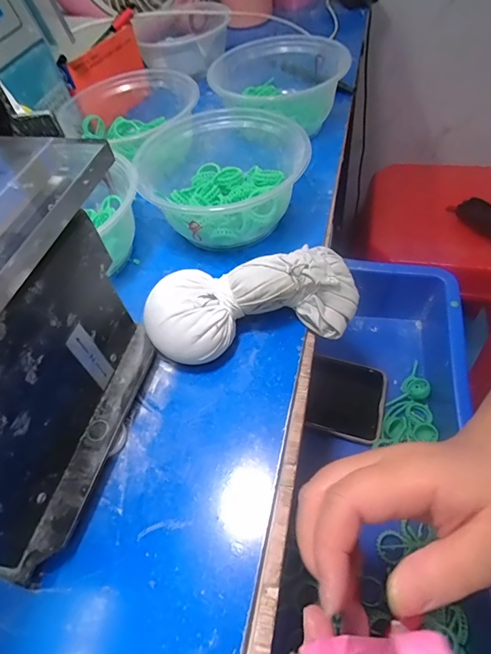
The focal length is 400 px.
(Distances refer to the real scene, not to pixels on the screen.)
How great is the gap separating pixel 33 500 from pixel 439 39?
69.3cm

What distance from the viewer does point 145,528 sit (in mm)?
212

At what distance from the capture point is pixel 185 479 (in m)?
0.225

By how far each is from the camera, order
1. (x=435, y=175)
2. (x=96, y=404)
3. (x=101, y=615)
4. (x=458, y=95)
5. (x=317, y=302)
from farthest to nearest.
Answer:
(x=435, y=175) → (x=458, y=95) → (x=317, y=302) → (x=96, y=404) → (x=101, y=615)

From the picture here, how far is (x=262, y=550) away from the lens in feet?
0.659

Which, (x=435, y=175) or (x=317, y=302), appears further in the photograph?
(x=435, y=175)

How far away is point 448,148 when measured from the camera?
845 millimetres

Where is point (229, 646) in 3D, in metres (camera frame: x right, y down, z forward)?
(-0.007, 0.144, 0.179)

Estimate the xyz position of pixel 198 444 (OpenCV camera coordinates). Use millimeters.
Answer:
(-28, 70, 236)

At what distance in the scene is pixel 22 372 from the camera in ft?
0.574

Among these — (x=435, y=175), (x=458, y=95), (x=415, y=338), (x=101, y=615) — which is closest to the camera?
(x=101, y=615)

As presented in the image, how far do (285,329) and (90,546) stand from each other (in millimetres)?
172

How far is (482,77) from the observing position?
60.0 centimetres

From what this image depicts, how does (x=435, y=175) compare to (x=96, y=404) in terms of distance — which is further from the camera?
(x=435, y=175)

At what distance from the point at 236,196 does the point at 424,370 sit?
25.0 centimetres

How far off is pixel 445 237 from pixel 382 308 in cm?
36.4

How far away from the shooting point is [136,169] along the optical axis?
305 mm

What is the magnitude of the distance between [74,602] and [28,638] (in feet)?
0.079

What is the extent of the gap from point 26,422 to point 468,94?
80.8 centimetres

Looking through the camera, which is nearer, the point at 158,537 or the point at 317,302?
the point at 158,537

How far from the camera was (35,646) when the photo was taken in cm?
18.9

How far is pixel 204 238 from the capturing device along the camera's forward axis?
308 millimetres

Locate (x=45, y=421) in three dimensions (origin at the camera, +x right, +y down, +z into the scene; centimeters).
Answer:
(-10.0, 4.8, 20.0)
